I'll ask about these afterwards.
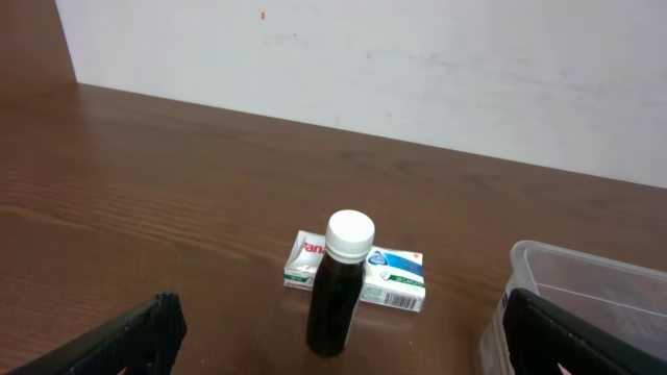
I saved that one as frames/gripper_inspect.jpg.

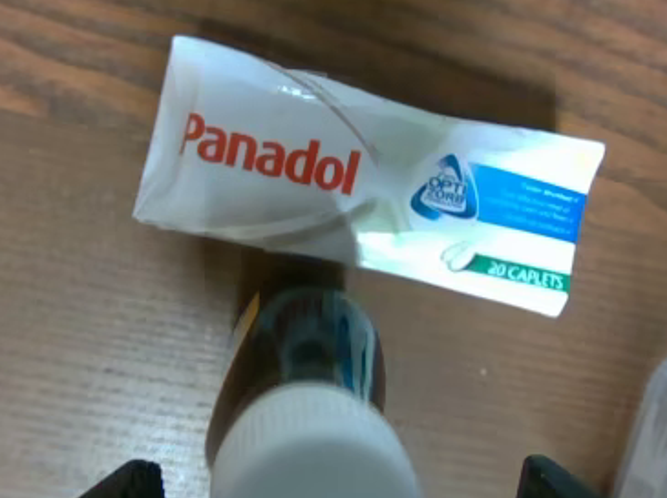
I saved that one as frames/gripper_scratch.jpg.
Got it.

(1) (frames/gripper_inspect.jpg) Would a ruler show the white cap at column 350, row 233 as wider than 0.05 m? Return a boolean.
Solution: false
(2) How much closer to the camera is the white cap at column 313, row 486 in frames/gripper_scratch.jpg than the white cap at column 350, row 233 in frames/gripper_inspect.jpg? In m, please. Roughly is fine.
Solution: 0.13 m
